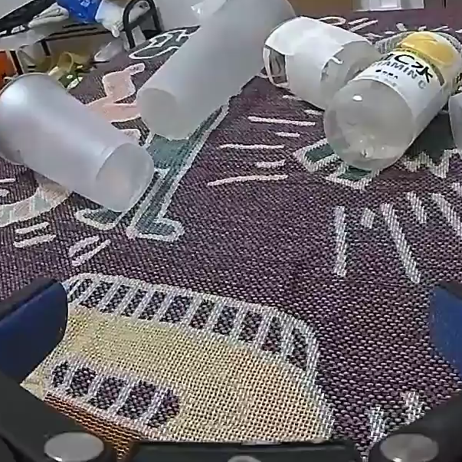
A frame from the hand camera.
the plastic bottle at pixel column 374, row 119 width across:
57 mm
